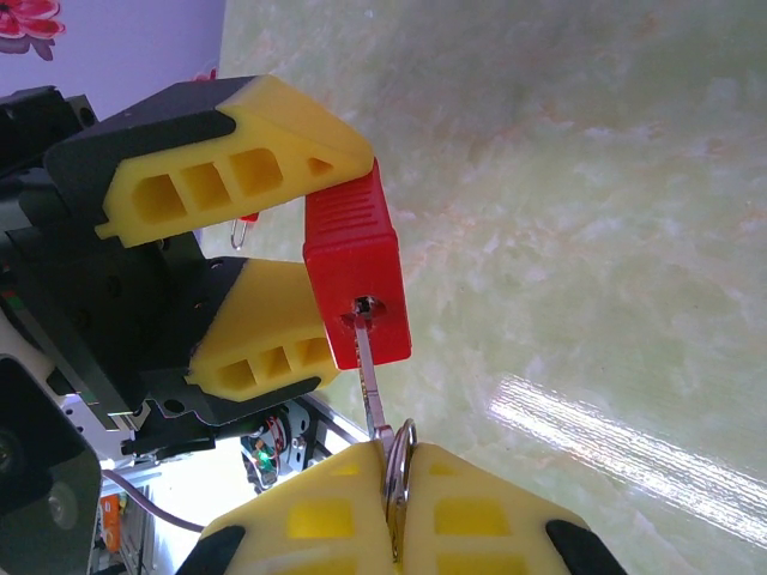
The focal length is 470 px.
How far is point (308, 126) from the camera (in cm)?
11.1
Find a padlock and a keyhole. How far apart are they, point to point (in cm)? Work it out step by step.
Padlock: at (354, 258), depth ≈ 9.9 cm
Keyhole: at (363, 312), depth ≈ 10.9 cm
Difference in the image plane ≈ 1.2 cm
Depth difference = 10.9 − 9.9 = 1.0 cm
Total distance = √(difference in the image plane² + depth difference²) = √(1.2² + 1.0²) = 1.6 cm
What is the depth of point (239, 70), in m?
0.579
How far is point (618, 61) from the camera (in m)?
0.256
